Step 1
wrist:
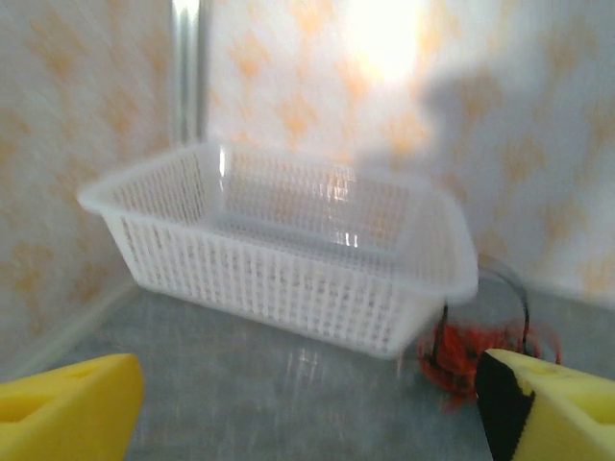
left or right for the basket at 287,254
The lateral correction needed for the basket at 287,254 is to the left.
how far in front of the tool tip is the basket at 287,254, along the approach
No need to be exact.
The fingertips would come level with the basket at 287,254 after a forward move of 18 cm.
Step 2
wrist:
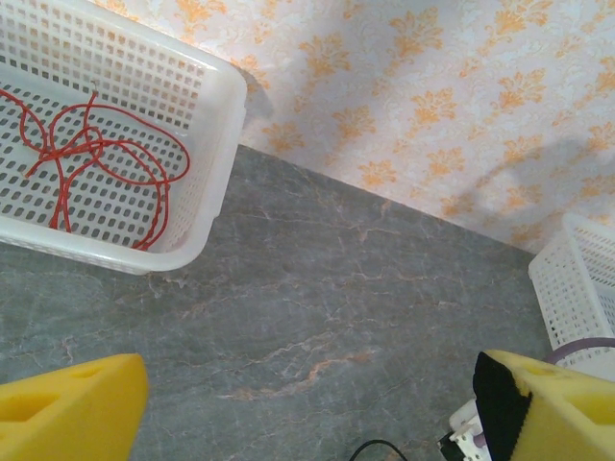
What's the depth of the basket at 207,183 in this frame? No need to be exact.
The camera's distance to the basket at 207,183 comes out to 33 cm.
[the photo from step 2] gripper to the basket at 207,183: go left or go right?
To line up with the basket at 207,183, the gripper must shift left.
